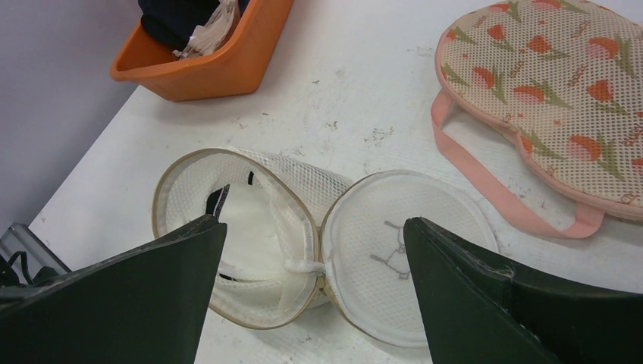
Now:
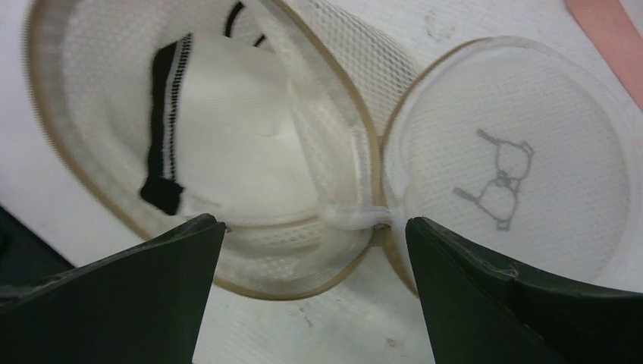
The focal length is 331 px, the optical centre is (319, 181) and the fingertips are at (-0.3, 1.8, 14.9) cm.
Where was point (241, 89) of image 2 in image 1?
[253, 210]
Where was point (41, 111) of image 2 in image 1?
[153, 225]
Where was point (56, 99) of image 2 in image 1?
[161, 218]
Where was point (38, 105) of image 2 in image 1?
[153, 222]
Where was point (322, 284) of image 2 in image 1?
[292, 317]
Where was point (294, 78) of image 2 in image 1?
[272, 199]
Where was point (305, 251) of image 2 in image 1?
[281, 295]
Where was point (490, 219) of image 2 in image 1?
[394, 272]
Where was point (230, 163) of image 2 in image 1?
[242, 247]
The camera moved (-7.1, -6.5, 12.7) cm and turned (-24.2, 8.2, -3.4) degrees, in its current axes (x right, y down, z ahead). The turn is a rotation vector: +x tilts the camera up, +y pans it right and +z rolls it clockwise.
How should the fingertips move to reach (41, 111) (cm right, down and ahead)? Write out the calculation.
Match in image 1: (153, 225)
Lens distortion: small
With the camera's turn undone = (153, 225) rotated by (24.2, -8.2, 3.4) degrees = (81, 66)
Disparity in y = 66 - 111 = -45 px
Pixels from centre = 66 - 181 = -115 px
Depth = (focal length * move down - pixels from centre * move ahead) / disparity = (331 * (-6.5) - (-115) * 12.7) / (-45) = (-2151.5 - (-1460.5)) / (-45) = -691 / (-45) = 15.4 cm
Right of the camera ~ -13.2 cm
Down from the camera ~ -3.3 cm
Offset = (right, down, depth) - fingertips = (-13.2, -3.3, 15.4) - (-0.3, 1.8, 14.9) = (-12.9, -5.1, 0.5) cm
Would the fingertips close on that exact spot? no
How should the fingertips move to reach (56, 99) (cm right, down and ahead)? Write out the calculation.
Match in image 1: (161, 218)
Lens distortion: small
With the camera's turn undone = (161, 218) rotated by (24.2, -8.2, 3.4) degrees = (89, 59)
Disparity in y = 59 - 99 = -40 px
Pixels from centre = 59 - 181 = -122 px
Depth = (focal length * move down - pixels from centre * move ahead) / disparity = (331 * (-6.5) - (-122) * 12.7) / (-40) = (-2151.5 - (-1549.4)) / (-40) = -602.1 / (-40) = 15.1 cm
Right of the camera ~ -12.2 cm
Down from the camera ~ -3.8 cm
Offset = (right, down, depth) - fingertips = (-12.2, -3.8, 15.1) - (-0.3, 1.8, 14.9) = (-11.9, -5.6, 0.2) cm
Would the fingertips close on that exact spot? no
